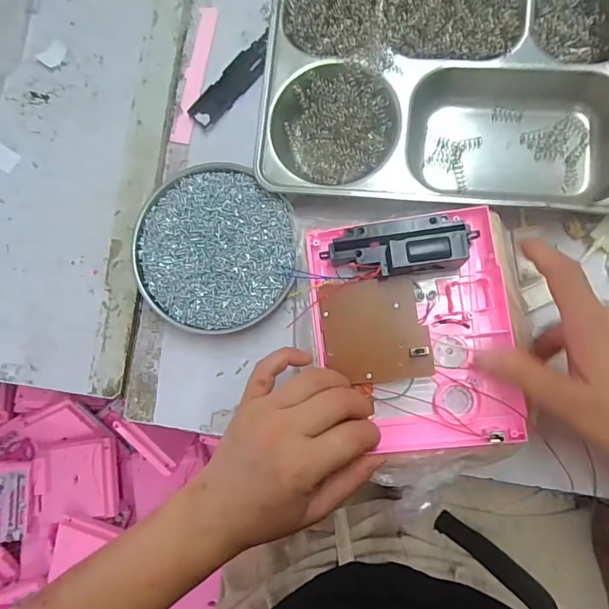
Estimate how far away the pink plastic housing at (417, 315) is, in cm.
31.0
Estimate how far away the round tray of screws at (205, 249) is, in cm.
36.7
